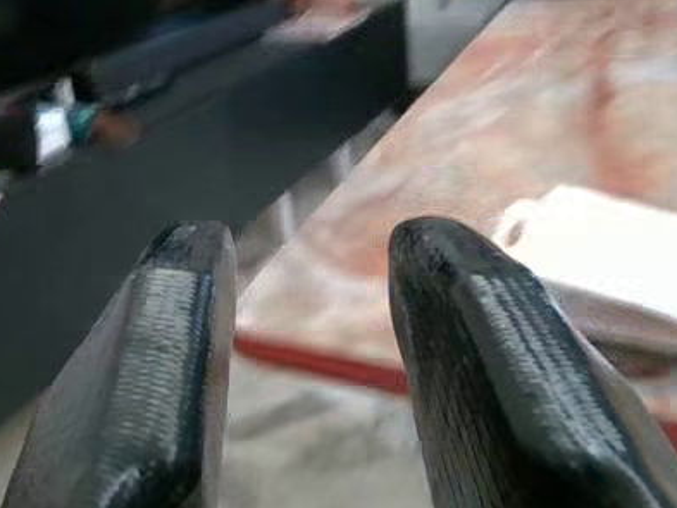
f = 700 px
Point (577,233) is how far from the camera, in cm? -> 32.0 cm
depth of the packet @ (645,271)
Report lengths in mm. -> 288 mm
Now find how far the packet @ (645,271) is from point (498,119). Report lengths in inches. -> 10.9 in
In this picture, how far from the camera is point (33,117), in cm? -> 96.6 cm
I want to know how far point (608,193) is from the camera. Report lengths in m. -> 0.414 m
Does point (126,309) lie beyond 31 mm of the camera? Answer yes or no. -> yes
